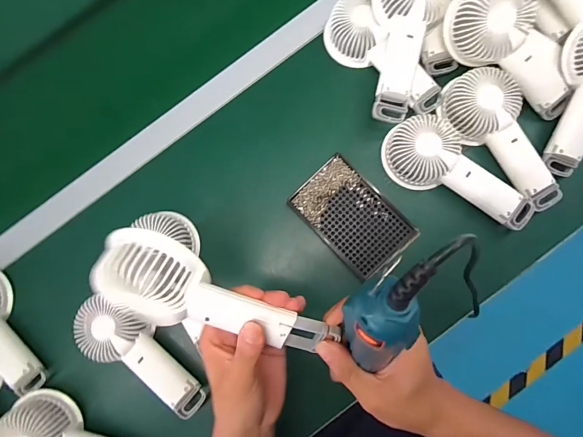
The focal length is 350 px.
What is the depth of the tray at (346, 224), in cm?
42.2
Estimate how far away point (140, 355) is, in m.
0.389
